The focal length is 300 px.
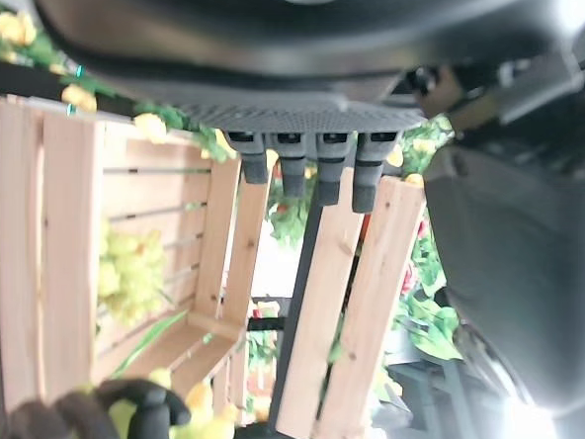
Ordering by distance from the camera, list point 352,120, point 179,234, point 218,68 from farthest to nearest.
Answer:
point 179,234, point 352,120, point 218,68

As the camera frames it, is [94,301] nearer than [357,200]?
No

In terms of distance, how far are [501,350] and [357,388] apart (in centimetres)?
43.9

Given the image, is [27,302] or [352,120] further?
[27,302]

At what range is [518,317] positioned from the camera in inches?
2.65

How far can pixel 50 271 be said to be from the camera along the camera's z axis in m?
0.31

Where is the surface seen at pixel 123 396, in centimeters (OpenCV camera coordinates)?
(-10.9, 11.5, 19.7)

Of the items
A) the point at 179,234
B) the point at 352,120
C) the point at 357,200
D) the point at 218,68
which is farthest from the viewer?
the point at 179,234

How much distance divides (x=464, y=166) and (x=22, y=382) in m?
0.48

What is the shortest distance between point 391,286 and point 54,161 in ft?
1.36

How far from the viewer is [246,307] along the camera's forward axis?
1.967 ft

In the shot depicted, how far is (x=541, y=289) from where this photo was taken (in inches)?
2.34

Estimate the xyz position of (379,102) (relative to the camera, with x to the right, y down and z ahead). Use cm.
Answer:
(1.8, -2.4, 6.0)

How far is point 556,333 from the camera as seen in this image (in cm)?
6.2

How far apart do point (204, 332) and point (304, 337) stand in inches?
8.18

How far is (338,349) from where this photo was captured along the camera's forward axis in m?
0.46

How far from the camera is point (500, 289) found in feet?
0.22

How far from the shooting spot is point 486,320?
76 mm

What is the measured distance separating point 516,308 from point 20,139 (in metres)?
0.40

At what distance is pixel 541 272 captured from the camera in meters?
0.06

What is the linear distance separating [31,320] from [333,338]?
1.224ft

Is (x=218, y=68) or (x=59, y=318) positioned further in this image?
(x=59, y=318)

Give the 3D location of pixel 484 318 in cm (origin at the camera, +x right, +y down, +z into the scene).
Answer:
(5.1, 2.6, 7.7)
